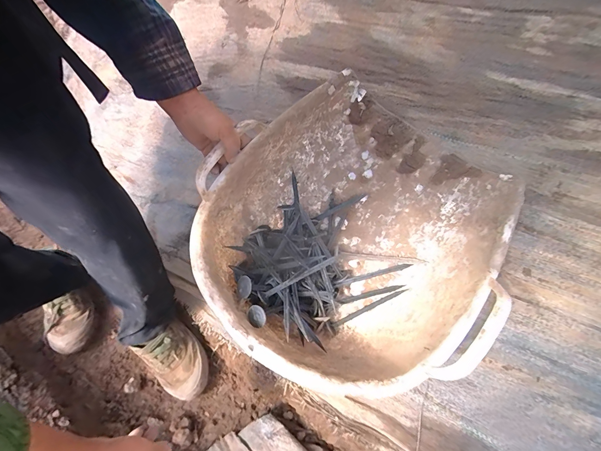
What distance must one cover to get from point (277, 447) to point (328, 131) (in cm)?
55.7

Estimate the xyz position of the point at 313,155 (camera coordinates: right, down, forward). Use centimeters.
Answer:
(2.3, -12.3, 50.8)

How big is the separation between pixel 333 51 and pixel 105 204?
49.7cm

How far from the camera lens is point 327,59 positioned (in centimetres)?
58.0

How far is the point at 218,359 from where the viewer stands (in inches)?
25.81

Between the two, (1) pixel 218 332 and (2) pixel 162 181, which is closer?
(1) pixel 218 332

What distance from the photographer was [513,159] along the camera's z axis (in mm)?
451

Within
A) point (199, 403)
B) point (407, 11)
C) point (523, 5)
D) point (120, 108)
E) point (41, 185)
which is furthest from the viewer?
point (120, 108)

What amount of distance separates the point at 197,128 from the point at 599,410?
640 millimetres

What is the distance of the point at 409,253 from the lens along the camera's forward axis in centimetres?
48.4

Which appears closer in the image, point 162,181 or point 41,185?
point 41,185

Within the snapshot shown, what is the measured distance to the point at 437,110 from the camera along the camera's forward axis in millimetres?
493

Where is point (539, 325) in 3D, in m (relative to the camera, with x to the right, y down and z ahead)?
(0.340, 0.141, 0.411)

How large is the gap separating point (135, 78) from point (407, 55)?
17.29 inches

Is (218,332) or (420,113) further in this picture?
(218,332)

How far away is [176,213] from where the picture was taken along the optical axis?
2.262 feet

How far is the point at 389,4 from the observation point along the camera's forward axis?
52.9 centimetres

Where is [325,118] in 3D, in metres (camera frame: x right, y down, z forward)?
(0.042, -0.177, 0.477)

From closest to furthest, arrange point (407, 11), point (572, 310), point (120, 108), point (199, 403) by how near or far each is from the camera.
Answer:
point (572, 310) → point (407, 11) → point (199, 403) → point (120, 108)

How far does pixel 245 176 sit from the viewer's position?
467 millimetres

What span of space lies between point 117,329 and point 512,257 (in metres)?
0.846

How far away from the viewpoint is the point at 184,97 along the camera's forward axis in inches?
14.62

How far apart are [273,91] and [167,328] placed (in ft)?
1.799
